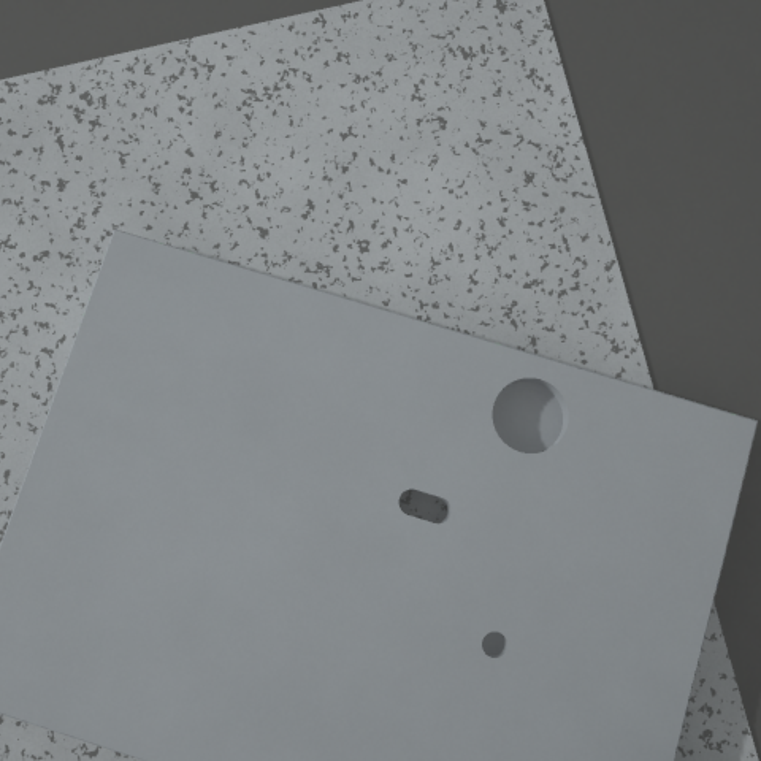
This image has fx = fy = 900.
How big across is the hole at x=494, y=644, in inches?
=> 0.3 in
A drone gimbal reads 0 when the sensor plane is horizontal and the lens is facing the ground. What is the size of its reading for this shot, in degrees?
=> 8°
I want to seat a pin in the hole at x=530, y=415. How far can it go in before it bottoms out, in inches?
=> 0.3 in
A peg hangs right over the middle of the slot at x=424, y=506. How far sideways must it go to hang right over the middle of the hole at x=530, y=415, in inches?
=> 1.5 in
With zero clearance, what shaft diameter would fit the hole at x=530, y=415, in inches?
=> 0.8 in
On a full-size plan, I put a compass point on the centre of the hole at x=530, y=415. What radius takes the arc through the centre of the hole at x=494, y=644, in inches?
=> 2.5 in
